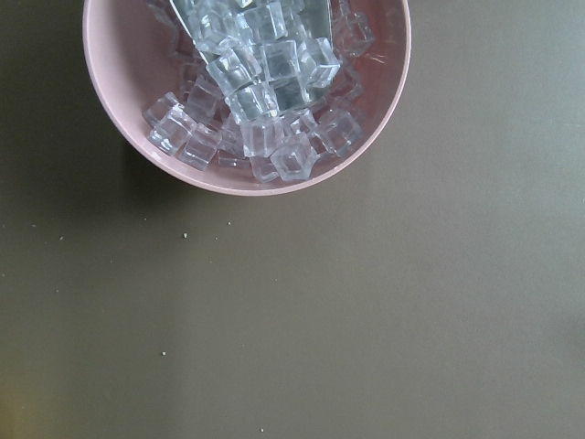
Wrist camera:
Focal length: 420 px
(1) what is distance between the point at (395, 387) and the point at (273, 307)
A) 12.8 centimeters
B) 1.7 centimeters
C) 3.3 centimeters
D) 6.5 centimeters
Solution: A)
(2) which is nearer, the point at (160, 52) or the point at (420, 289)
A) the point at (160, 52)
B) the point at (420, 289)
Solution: A)
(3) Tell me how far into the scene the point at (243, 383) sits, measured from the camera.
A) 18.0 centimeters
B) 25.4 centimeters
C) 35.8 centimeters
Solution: C)
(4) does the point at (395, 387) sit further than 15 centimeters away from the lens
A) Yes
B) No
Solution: A)
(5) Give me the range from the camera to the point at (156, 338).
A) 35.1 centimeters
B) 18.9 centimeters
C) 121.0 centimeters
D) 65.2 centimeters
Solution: A)
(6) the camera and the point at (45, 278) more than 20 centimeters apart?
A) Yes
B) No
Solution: A)
